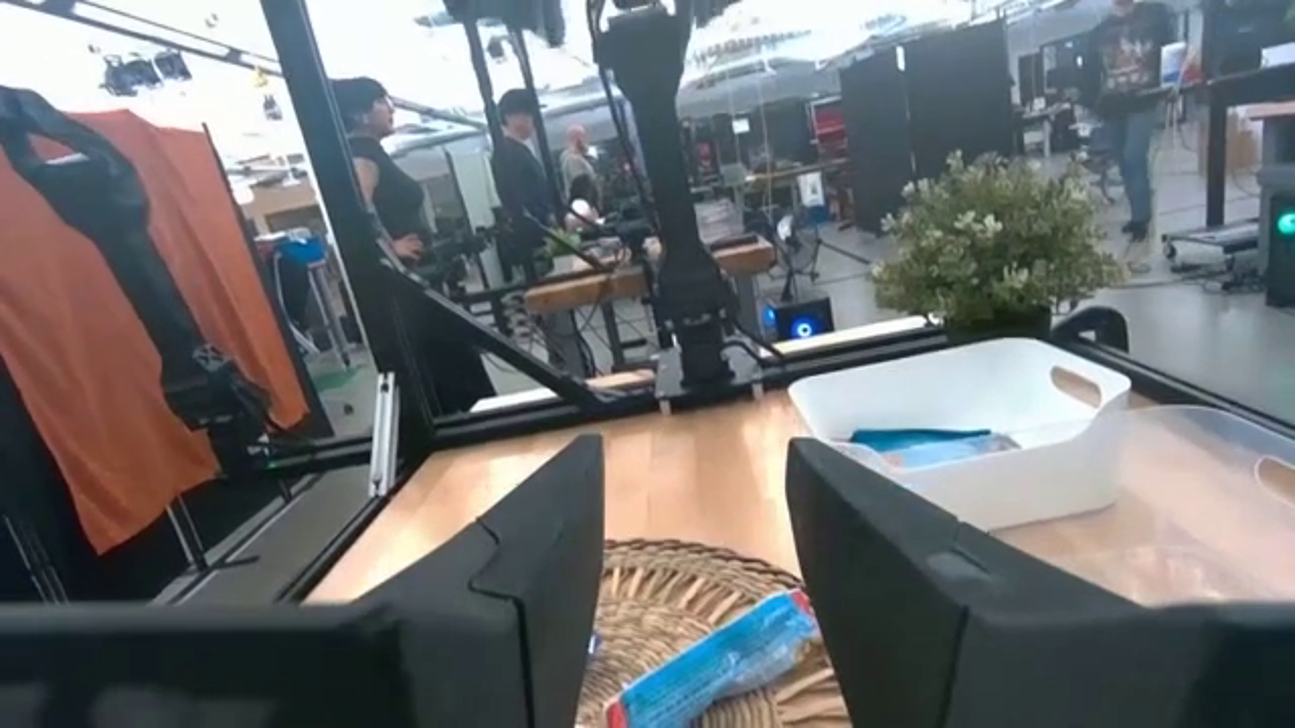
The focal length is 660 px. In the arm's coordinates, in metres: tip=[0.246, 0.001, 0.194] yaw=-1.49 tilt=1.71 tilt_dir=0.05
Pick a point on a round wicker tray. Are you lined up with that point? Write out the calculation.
Round wicker tray: pixel (680, 587)
Where the gripper would land if lowered vertically: below the image
Error right in the image: about -0.026 m
Error up in the image: about 0.283 m
Image right, in the arm's axes = (cos(yaw), sin(yaw)) = (cos(-1.49), sin(-1.49)) = (0.081, -0.997)
Image up, in the arm's axes = (-sin(yaw), cos(yaw)) = (0.997, 0.081)
Move = error right * image right + error up * image up = -0.026 * (0.081, -0.997) + 0.283 * (0.997, 0.081) = (0.280, 0.049) m
New position = tip + move = (0.246, 0.001) + (0.280, 0.049) = (0.526, 0.050) m
Length of the move = sqrt(0.280^2 + 0.049^2) = 0.284 m
Lined up (within 0.02 m)? 0.284 >= 0.02, so no
